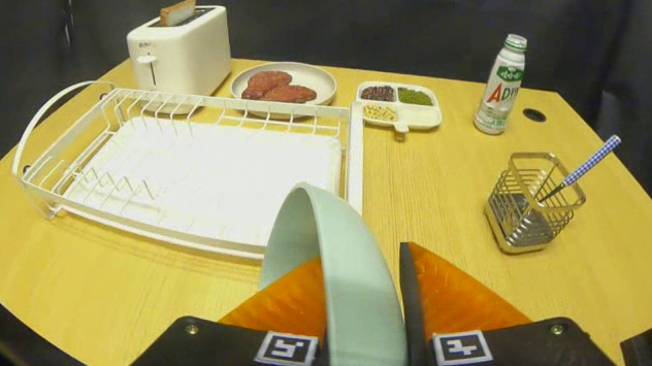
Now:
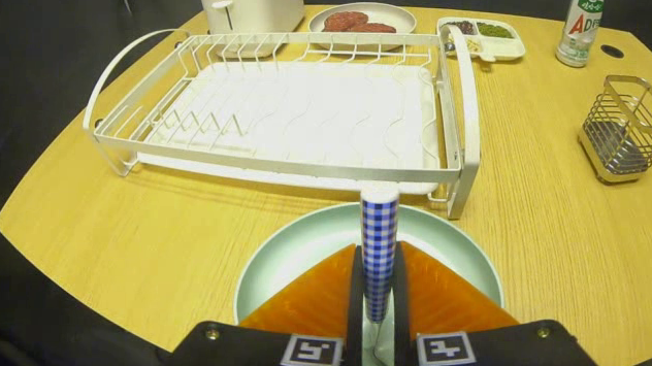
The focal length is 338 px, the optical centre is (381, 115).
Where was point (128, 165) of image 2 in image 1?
[53, 210]
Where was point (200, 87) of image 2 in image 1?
[120, 142]
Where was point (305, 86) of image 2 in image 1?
[218, 148]
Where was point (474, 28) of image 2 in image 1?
[394, 94]
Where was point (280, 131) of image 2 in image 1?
[189, 195]
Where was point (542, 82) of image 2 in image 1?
[455, 151]
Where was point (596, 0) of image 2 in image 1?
[516, 69]
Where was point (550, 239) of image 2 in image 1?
hidden
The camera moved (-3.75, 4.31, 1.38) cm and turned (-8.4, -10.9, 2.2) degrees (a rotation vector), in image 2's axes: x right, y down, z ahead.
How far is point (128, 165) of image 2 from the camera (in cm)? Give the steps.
In image 1: (53, 210)
Lens distortion: too large to triangulate
Depth ~ 34.2 cm
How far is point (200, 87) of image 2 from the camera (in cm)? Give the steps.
In image 1: (120, 142)
Lens distortion: too large to triangulate
Depth ~ 49.2 cm
